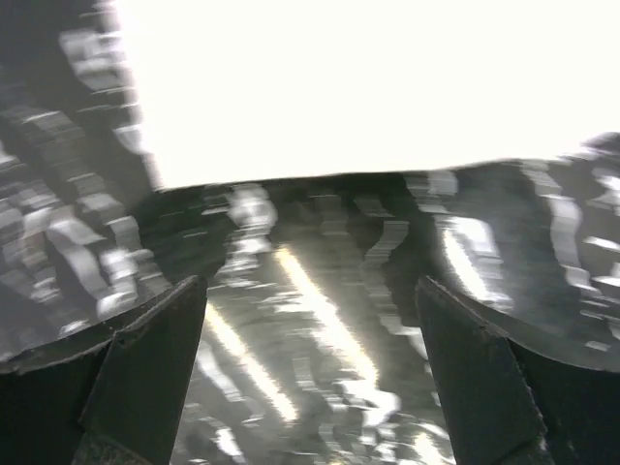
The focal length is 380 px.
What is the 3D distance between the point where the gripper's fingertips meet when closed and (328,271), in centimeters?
8.1

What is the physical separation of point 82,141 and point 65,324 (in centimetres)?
14.3

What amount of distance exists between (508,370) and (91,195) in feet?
0.83

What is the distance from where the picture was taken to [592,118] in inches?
6.85

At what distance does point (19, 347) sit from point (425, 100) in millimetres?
351

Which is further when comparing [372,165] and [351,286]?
[351,286]

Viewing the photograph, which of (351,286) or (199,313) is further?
(351,286)

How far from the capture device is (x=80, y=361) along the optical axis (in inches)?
2.83

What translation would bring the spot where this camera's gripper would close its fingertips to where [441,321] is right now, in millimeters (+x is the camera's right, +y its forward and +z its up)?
(43, -27, -8)

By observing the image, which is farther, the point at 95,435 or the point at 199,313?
the point at 199,313

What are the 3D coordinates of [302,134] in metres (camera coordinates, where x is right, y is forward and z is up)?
(-0.006, 0.194, 0.052)

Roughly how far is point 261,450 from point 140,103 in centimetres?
26.0

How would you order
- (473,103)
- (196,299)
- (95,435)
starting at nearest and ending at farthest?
(95,435), (196,299), (473,103)

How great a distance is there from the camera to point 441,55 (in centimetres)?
17.4

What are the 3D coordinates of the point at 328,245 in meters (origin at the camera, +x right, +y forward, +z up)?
(0.009, 0.223, -0.005)

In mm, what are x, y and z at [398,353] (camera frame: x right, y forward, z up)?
(54, 239, -73)

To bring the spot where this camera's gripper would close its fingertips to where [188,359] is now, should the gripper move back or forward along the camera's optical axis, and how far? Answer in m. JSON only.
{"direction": "back", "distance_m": 0.020}

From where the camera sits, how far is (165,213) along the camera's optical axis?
237mm

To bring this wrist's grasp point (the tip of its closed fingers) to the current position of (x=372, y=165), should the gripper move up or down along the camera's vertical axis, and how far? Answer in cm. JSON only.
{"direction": "up", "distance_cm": 5.7}

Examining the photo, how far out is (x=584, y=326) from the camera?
0.691 feet

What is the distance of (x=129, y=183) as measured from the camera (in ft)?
0.77

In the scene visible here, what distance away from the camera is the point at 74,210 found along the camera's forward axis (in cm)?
24.9

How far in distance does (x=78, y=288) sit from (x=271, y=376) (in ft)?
0.50

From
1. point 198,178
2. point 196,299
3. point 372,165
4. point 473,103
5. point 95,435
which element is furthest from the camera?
point 198,178

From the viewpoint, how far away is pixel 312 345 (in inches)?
9.81

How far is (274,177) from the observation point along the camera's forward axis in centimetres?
21.4

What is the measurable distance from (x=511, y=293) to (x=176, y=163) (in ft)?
0.68
